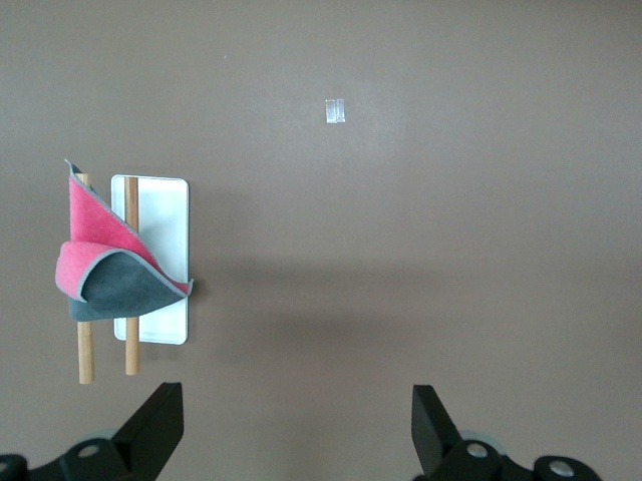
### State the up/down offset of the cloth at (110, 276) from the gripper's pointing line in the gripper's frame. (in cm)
up by 0.4

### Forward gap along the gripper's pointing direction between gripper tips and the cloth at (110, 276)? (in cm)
26.9

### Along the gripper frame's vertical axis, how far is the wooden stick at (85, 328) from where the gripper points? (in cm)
down by 5.7

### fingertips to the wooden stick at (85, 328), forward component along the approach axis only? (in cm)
27.1

